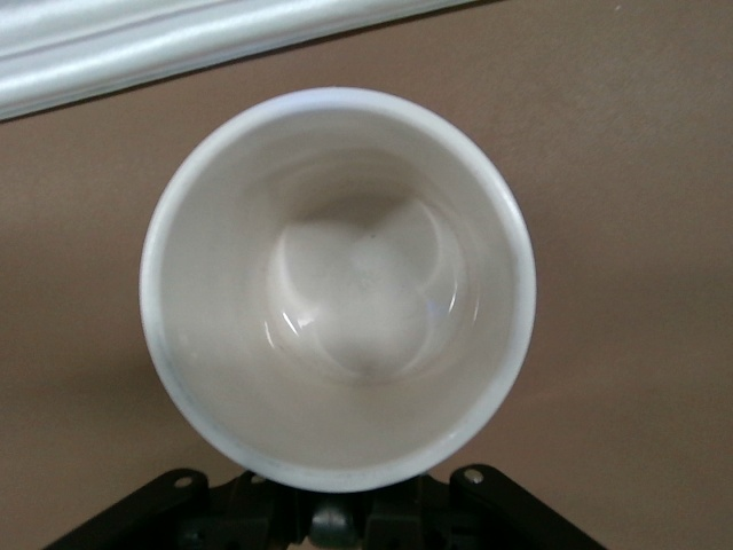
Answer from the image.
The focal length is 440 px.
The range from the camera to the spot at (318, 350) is 18.1 centimeters.
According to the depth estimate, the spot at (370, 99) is 10.4 centimeters from the camera.
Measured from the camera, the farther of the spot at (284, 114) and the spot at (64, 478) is the spot at (64, 478).
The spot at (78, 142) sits 20.9 centimeters from the camera.
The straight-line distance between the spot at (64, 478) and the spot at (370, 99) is 24.0 centimeters.
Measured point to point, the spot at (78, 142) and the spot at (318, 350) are 15.3 centimeters apart.
